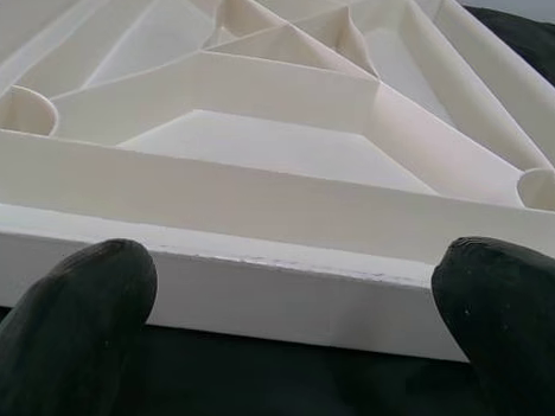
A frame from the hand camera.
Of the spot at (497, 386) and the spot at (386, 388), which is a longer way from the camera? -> The spot at (386, 388) is the more distant one.
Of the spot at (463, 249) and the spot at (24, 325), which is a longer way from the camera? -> The spot at (463, 249) is the more distant one.
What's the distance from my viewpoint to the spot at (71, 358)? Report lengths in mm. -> The spot at (71, 358) sits about 62 millimetres away.
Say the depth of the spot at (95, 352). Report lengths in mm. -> I'd estimate 68 millimetres.
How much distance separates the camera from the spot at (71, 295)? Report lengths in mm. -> Close to 68 millimetres.
